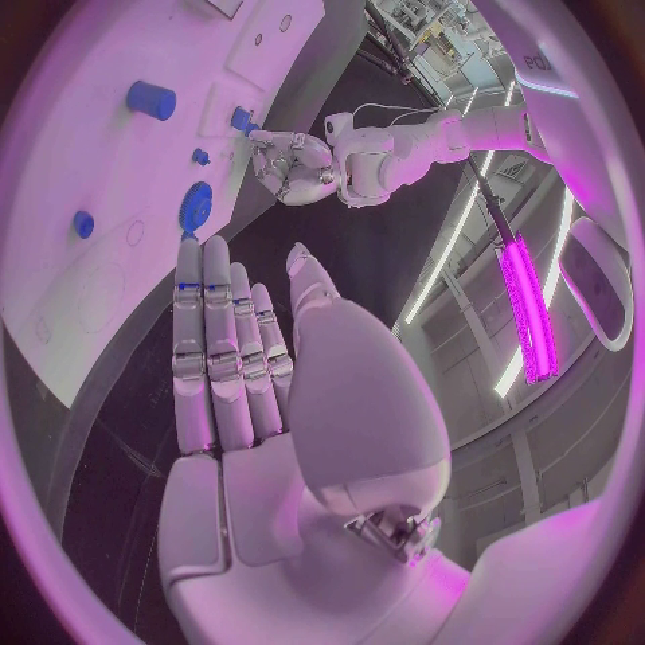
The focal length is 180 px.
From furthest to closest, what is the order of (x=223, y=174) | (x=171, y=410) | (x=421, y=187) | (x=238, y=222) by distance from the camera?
(x=421, y=187)
(x=171, y=410)
(x=238, y=222)
(x=223, y=174)

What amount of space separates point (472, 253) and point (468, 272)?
0.327 m

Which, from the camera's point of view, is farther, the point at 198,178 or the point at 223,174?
the point at 223,174

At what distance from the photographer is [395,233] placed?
1139 mm

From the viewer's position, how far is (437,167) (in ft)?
3.219

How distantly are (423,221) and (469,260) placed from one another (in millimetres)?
2237

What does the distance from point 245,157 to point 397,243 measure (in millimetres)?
1159

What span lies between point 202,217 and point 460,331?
3.144m

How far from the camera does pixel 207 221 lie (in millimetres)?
273

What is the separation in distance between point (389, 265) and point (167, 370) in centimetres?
138.8

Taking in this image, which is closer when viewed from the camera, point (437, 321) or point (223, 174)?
point (223, 174)

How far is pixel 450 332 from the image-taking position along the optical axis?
2.396 m

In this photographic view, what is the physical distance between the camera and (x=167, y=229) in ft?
0.564

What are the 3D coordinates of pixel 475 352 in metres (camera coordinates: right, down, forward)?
(2.408, 0.383, 2.124)

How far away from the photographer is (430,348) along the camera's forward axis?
262.5 centimetres

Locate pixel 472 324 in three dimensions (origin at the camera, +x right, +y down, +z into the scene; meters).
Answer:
(1.977, 0.032, 1.805)

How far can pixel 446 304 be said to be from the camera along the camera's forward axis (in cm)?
246.5

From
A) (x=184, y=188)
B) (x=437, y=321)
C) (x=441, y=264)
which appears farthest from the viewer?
(x=437, y=321)

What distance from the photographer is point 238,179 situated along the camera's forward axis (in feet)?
0.982

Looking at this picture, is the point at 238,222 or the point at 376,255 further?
the point at 376,255

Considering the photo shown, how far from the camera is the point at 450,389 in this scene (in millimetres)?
2260

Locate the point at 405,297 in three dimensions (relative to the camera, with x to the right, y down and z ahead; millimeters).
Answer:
(708, -153, 1351)

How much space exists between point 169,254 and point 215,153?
131 millimetres
